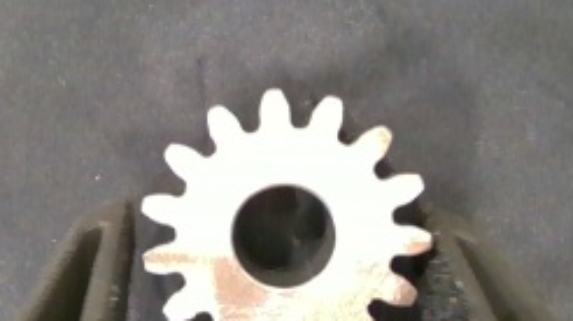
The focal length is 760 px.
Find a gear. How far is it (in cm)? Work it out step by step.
Location: (285, 157)
Edge pixels: (175, 233), (427, 233)
Span in pixels = 427 − 175 = 252 px
Real span ≈ 3.8 cm
Depth = focal length × real span ÷ span in pixels = 760 × 3.8 ÷ 252 = 11.5 cm
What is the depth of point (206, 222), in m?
0.115
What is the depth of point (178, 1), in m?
0.130
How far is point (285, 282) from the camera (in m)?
0.119
